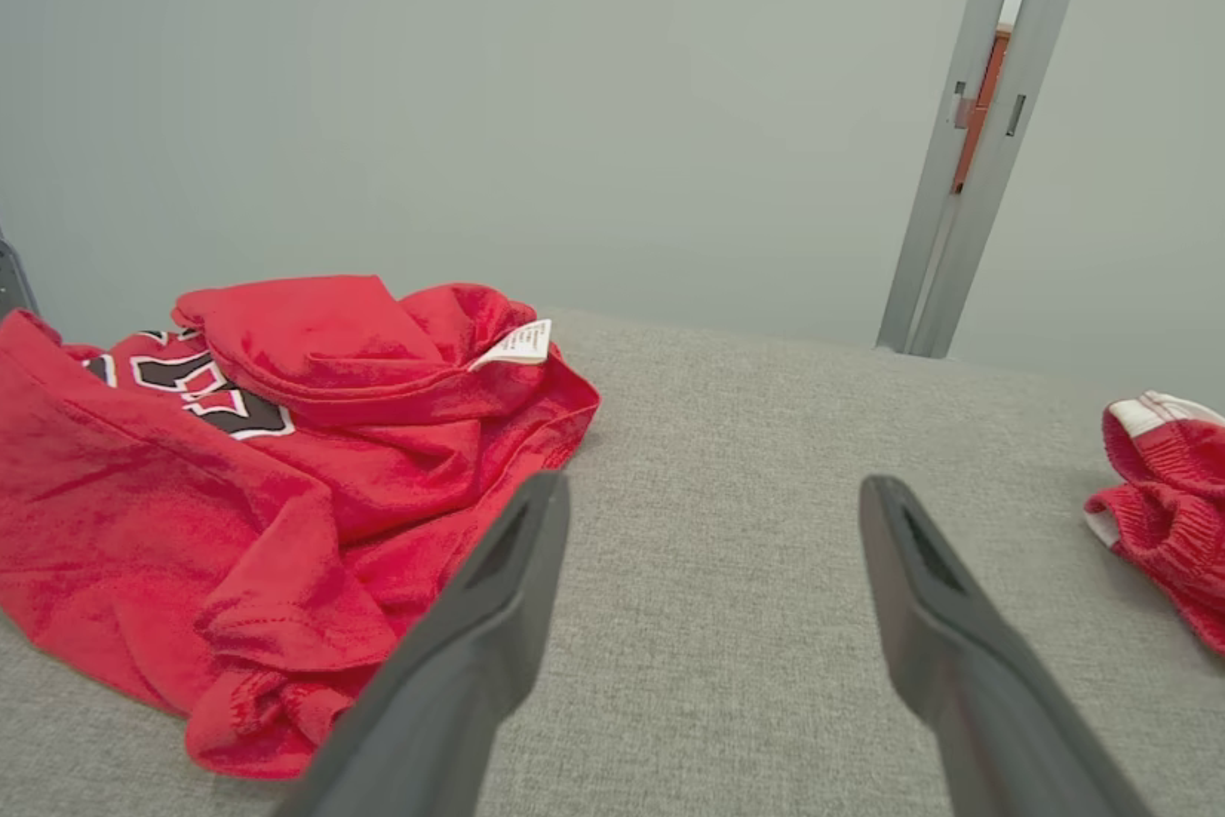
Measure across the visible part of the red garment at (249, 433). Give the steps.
Physical span ~ 16.6 cm
Opposite edges: (59, 656), (379, 282)
Apparent span = sqrt((379 - 59)**2 + (656 - 282)**2) = 492 px
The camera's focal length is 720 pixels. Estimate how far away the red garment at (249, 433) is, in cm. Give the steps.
Distance from the camera = focal length * physical span / apparent span = 720 * 16.6 / 492 = 24.3 cm
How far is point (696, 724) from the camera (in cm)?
21.3
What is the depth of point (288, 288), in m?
0.288
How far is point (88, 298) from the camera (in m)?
0.811
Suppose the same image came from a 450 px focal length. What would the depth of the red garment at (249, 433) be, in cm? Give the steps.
Distance from the camera = focal length * physical span / apparent span = 450 * 16.6 / 492 = 15.2 cm
